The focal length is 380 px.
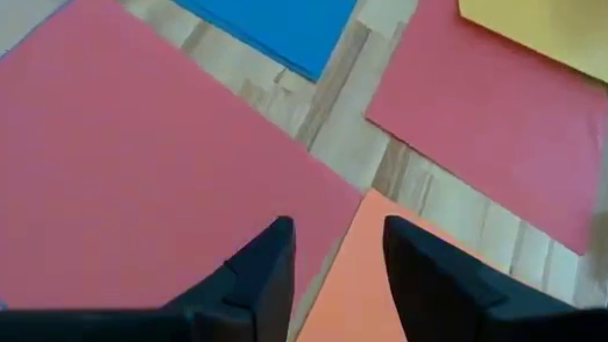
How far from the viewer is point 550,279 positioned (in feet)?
1.34

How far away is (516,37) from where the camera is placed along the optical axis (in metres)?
0.49

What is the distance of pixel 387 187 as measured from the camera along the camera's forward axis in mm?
378

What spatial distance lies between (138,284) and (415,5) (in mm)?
421

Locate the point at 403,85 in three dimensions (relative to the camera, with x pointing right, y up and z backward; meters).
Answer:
(0.110, 0.095, -0.415)

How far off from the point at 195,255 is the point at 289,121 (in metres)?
0.15

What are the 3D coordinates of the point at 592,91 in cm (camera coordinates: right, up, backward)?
(40.0, 11.1, -51.3)

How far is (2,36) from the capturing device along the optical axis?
30.7 centimetres

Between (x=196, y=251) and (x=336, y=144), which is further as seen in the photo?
(x=336, y=144)

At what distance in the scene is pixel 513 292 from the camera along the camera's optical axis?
62 millimetres

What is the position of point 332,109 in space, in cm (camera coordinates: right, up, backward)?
(2.9, 6.2, -38.1)

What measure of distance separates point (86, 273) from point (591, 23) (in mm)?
697

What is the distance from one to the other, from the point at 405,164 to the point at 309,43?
161 millimetres

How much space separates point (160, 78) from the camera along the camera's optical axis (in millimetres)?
337

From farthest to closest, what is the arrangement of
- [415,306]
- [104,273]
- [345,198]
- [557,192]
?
[557,192]
[345,198]
[104,273]
[415,306]

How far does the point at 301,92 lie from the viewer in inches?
14.78

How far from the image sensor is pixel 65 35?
0.32 m

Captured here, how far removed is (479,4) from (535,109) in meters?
0.15

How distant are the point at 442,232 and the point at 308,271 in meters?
0.15

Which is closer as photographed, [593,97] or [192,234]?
[192,234]

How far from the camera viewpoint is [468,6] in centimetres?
47.5

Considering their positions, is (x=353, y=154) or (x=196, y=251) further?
(x=353, y=154)

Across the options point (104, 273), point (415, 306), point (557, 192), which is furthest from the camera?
point (557, 192)
